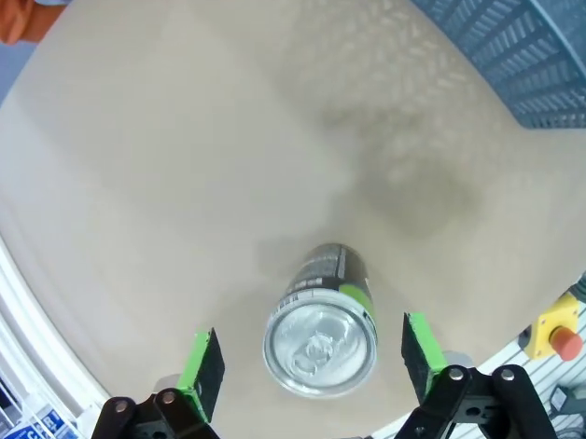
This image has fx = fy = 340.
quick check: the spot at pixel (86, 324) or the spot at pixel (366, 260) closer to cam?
The spot at pixel (366, 260)
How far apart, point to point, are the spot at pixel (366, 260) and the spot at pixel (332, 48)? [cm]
18.2 cm
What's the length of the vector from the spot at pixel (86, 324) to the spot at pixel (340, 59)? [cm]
38.7 cm
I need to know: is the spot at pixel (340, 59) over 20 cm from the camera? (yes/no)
Yes
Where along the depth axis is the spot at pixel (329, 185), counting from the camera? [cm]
27.4 cm
